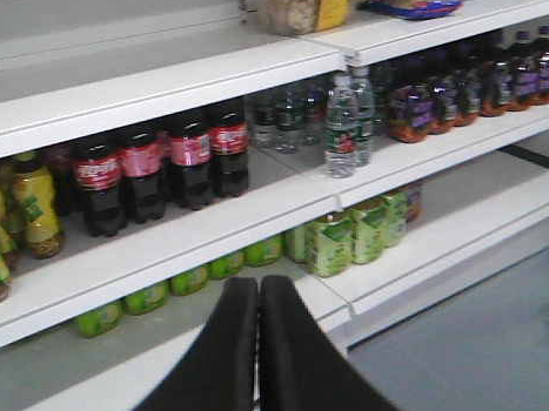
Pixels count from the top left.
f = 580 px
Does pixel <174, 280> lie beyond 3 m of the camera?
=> No
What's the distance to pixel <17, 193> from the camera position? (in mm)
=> Approximately 951 mm
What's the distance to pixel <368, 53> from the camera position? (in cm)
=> Approximately 105.4 cm
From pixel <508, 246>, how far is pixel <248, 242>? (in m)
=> Approximately 0.857 m
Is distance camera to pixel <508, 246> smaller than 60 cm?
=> No
